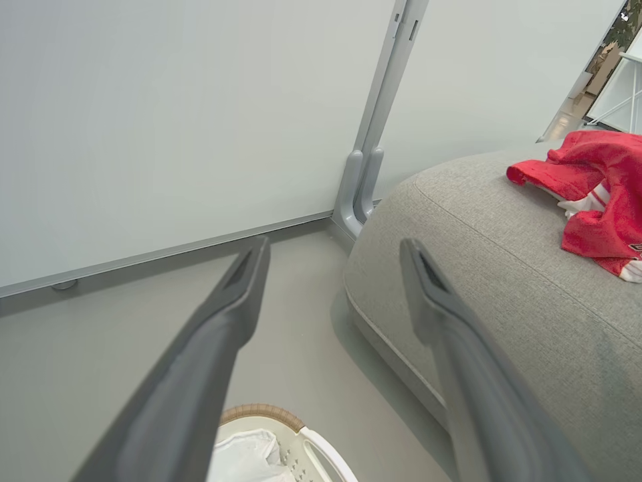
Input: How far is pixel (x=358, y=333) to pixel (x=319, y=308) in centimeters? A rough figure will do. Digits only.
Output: 9
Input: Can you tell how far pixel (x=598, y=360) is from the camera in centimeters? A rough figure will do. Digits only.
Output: 29
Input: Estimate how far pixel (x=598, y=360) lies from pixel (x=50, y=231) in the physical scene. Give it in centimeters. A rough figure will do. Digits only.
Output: 66
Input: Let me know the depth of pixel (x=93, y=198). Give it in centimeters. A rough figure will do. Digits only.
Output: 45
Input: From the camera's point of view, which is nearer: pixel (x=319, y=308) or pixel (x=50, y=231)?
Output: pixel (x=50, y=231)
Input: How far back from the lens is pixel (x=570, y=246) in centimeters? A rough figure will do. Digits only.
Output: 34
